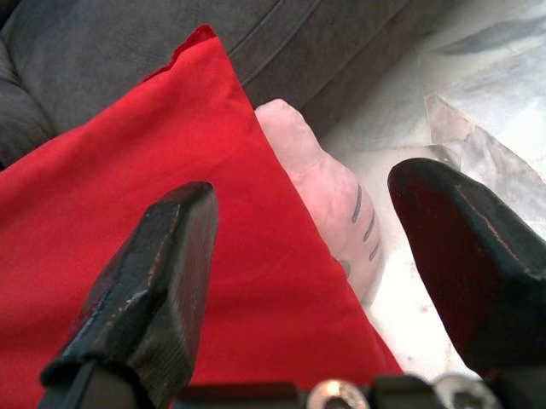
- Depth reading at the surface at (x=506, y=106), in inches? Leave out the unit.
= 25.9
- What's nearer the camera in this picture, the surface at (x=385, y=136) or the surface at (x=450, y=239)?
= surface at (x=450, y=239)
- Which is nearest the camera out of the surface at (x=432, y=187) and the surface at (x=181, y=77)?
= surface at (x=432, y=187)
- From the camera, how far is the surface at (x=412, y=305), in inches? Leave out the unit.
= 22.0
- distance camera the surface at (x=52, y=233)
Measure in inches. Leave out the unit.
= 10.1
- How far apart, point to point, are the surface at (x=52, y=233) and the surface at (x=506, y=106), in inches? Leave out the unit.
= 29.9
